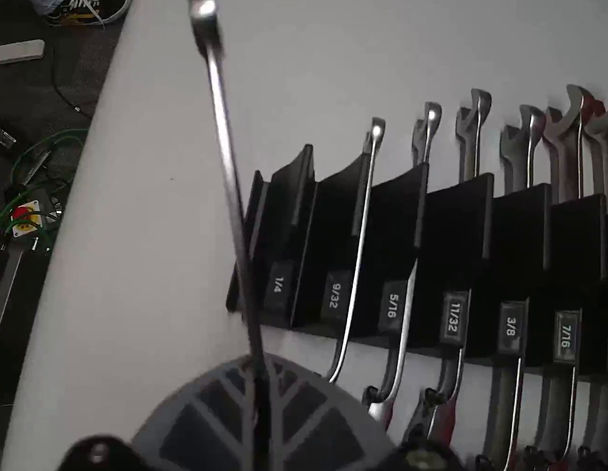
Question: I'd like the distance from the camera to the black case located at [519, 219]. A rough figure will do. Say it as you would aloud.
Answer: Fourteen centimetres

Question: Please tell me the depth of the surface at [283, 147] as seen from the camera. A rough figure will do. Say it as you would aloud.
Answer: Nineteen centimetres

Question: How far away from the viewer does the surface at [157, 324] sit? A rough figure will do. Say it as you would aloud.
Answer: Seventeen centimetres

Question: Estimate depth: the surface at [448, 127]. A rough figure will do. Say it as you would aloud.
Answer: Nineteen centimetres

